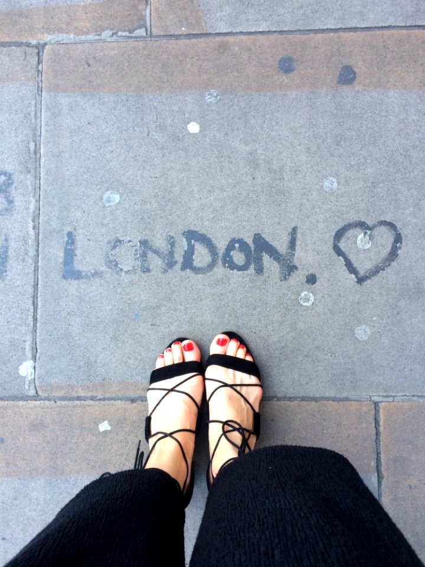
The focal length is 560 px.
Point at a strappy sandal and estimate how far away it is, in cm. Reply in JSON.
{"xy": [148, 433], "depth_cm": 75.9}
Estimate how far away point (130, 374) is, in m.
0.78
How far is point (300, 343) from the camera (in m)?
0.77
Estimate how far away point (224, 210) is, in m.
0.78
